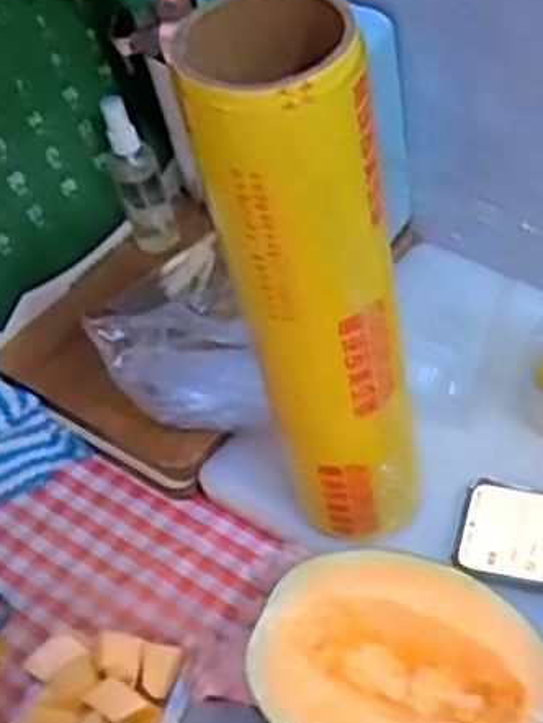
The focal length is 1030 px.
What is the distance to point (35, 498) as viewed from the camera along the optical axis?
0.837 m

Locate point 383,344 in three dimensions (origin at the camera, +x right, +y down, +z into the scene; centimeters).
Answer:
(6.6, -1.0, 60.0)

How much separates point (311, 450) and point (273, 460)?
0.429 feet

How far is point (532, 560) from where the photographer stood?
672 mm

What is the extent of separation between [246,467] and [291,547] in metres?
0.081

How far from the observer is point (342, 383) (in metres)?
0.606

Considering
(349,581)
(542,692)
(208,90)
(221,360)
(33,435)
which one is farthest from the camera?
(33,435)

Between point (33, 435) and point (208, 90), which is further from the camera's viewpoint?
point (33, 435)

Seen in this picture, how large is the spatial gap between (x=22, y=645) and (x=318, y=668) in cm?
24.7

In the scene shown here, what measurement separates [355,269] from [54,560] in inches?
14.83

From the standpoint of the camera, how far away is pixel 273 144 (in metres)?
0.490

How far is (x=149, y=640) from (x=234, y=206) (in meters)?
0.339

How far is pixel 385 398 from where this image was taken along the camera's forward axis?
2.085 feet

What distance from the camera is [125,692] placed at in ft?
2.234

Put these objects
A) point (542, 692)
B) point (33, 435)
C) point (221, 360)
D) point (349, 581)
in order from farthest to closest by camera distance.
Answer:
point (33, 435), point (221, 360), point (349, 581), point (542, 692)

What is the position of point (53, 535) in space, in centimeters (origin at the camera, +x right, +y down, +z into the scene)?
(-16.8, 13.6, 80.8)

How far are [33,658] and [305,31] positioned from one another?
0.456m

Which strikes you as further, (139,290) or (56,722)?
(139,290)

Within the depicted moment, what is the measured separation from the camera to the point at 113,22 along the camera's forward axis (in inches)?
34.87

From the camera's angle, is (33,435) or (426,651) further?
(33,435)

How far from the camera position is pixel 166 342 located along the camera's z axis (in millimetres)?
774

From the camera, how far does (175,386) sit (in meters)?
0.785

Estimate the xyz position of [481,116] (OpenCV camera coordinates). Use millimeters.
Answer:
(169, -194, 837)
